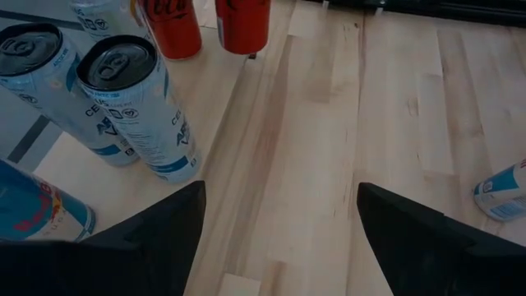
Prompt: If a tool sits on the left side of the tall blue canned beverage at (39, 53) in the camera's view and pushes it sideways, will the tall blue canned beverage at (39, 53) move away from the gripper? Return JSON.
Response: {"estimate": "no"}

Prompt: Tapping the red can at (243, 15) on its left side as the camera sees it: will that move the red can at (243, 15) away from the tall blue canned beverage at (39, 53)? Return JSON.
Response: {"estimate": "yes"}

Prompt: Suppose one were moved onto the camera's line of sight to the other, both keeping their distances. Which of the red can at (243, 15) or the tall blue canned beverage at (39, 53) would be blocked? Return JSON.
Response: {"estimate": "the red can"}

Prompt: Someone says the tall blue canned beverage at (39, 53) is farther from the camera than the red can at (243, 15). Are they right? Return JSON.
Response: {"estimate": "no"}

